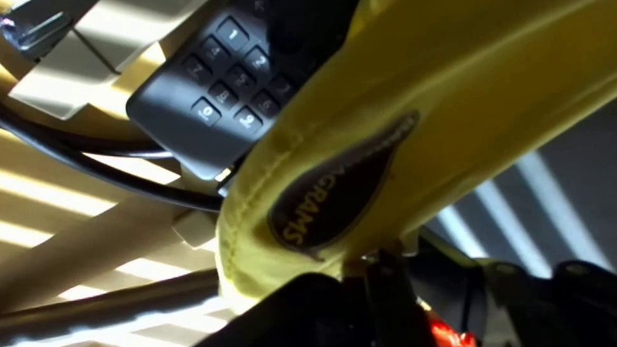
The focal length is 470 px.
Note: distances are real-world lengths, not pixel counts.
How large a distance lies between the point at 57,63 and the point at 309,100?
92mm

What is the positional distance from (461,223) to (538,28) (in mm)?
101

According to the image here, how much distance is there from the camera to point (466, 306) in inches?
4.62

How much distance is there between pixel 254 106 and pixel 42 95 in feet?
0.24

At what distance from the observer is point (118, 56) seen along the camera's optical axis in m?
0.16

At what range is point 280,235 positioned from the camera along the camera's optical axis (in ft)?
0.45

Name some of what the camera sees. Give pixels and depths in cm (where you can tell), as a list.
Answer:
- banana purse (450,100): 13.5 cm
- black cord (43,142)
- keypad handset (232,81): 17.7 cm

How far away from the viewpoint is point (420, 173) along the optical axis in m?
0.14

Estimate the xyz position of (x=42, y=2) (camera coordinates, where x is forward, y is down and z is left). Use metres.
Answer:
(0.160, -0.057, 0.088)

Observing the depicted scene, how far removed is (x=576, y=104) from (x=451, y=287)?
68 mm

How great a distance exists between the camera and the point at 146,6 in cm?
15.6

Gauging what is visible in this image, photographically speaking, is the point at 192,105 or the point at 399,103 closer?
the point at 399,103

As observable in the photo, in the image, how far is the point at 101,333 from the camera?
225 mm

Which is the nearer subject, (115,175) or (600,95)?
(600,95)

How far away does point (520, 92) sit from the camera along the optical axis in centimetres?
13.9

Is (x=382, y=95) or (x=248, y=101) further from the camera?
(x=248, y=101)

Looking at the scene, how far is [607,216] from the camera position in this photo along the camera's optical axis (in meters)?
0.18

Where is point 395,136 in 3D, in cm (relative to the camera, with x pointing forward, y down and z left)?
(13.4, -1.1, -2.5)
